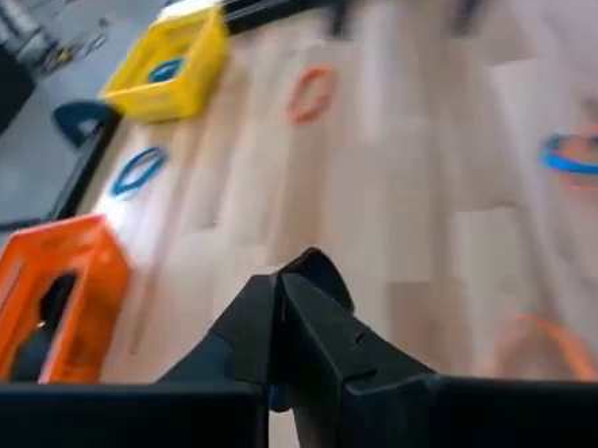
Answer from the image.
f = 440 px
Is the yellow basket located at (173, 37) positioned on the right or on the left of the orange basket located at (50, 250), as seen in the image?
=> right
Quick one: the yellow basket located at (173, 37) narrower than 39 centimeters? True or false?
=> true
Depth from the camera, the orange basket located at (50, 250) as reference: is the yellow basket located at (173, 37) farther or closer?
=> farther
